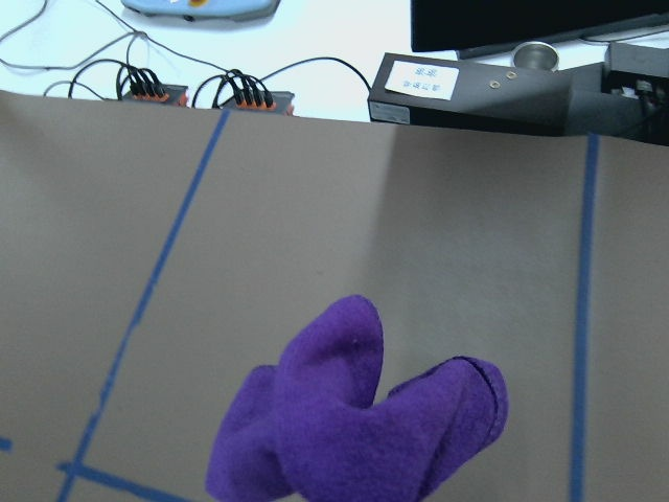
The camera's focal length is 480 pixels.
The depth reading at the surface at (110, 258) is 46.6 centimetres.
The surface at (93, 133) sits 53.5 centimetres from the camera.
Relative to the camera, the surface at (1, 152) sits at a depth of 54.0 centimetres.
